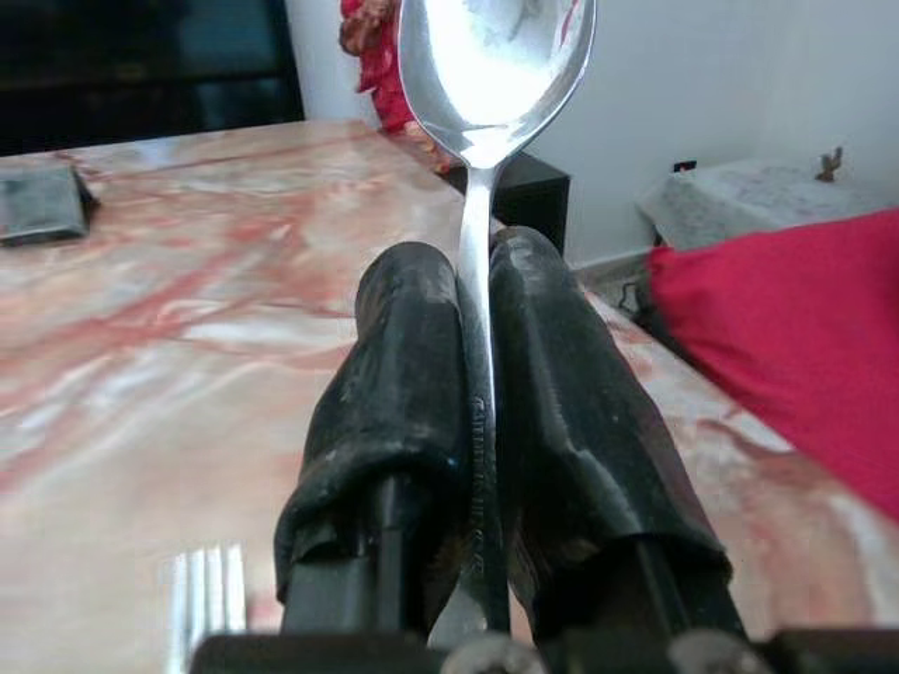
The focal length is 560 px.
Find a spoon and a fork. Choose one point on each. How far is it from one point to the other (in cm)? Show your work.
Spoon: pixel (492, 69), depth ≈ 11.9 cm
Fork: pixel (207, 576), depth ≈ 19.7 cm
Gap across the image ≈ 17.2 cm
Depth gap = 19.7 - 11.9 = 7.8 cm
Total distance = √(gap across the image² + depth gap²) = √(17.2² + 7.8²) = 18.9 cm
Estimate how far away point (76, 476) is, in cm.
24.1
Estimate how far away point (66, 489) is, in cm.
23.5
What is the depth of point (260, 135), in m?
0.816
